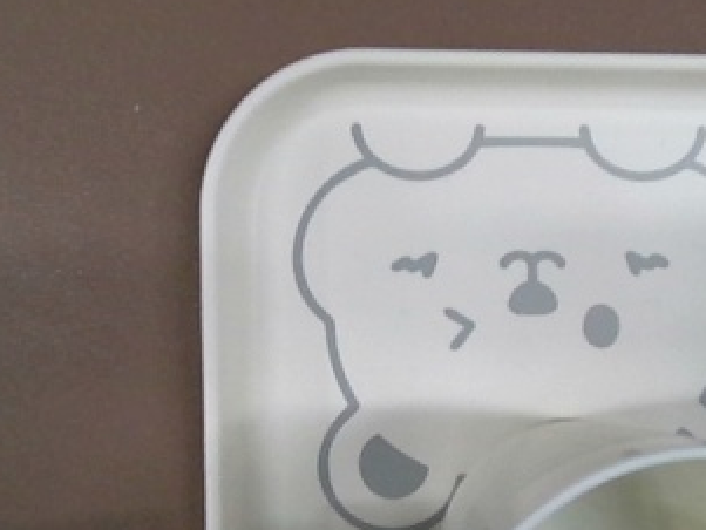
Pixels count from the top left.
Query: Checking: how far is the point at (71, 383) from my camera right now (cm)? Round it.
Result: 20
Query: depth from camera for the point at (636, 341)
Give it in cm. Round it.
Result: 20
Query: For this image, determine the depth of the point at (275, 456). Give it in cm. Round it.
Result: 20
Query: The point at (376, 481) — depth (cm)? Round it.
Result: 20
Query: Need depth of the point at (655, 132) from the camera. Give it in cm. Round it.
Result: 20
